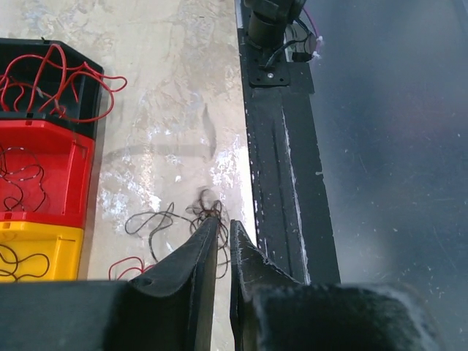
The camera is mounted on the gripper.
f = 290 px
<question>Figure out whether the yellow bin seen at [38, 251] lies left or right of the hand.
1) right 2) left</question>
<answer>2) left</answer>
